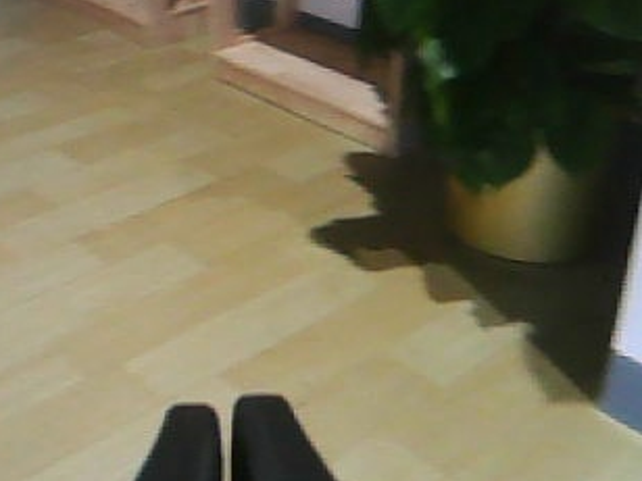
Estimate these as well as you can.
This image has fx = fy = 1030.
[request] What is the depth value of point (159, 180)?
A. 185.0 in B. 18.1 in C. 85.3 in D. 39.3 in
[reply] C
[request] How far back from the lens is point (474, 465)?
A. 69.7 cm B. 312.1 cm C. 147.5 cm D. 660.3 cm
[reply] C
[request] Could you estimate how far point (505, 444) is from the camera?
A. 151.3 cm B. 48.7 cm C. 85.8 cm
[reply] A
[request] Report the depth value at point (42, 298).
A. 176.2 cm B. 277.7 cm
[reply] A
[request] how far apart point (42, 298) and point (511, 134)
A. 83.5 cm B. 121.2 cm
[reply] A
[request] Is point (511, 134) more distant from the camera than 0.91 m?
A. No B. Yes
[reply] B
